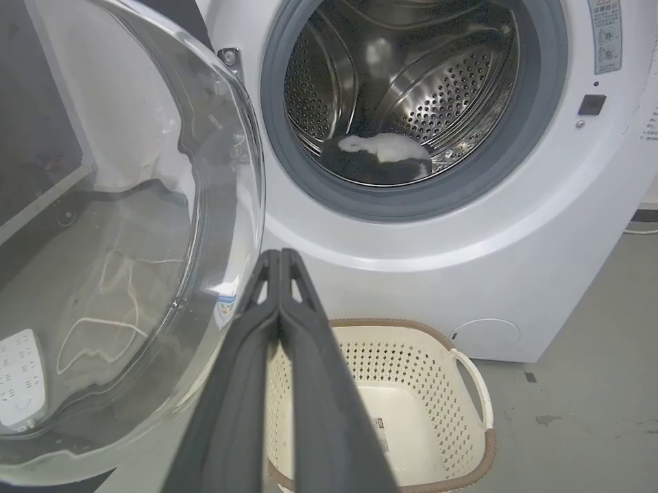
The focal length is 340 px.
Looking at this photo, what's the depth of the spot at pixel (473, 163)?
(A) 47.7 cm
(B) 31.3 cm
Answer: A
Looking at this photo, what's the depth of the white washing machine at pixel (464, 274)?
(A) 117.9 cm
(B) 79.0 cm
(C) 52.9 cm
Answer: C
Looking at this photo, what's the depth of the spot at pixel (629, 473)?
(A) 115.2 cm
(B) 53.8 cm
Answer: B
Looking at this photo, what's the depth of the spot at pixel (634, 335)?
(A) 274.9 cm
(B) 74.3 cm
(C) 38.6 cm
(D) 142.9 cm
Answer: B
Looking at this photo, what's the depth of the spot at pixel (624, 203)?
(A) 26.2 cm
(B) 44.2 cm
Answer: B
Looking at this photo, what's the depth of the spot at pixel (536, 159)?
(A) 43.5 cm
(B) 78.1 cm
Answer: A
